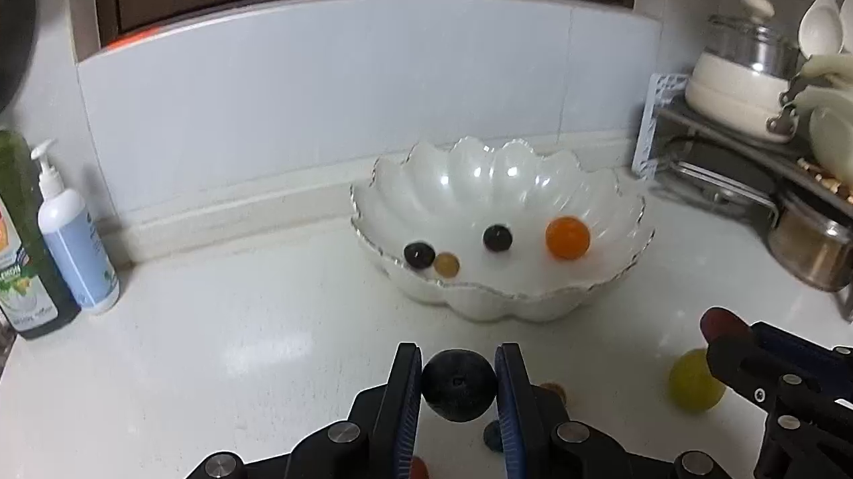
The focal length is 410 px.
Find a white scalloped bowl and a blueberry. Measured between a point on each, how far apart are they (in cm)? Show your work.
White scalloped bowl: pixel (441, 198), depth ≈ 47.3 cm
Blueberry: pixel (456, 380), depth ≈ 11.2 cm
Gap across the image ≈ 9.7 cm
Depth gap = 47.3 − 11.2 = 36.1 cm
Distance = √(gap across the image² + depth gap²) = √(9.7² + 36.1²) = 37.4 cm
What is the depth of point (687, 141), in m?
0.61
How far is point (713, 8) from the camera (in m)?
0.53
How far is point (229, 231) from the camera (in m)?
0.43
